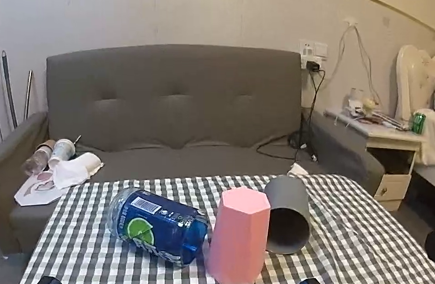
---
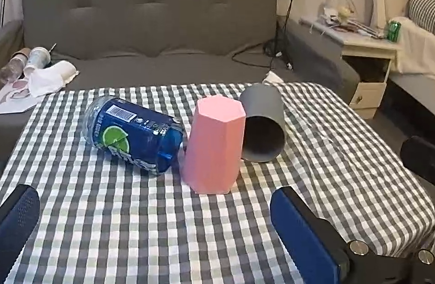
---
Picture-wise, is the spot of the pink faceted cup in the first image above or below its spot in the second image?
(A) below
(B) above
(A) below

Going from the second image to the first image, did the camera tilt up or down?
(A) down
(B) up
(B) up

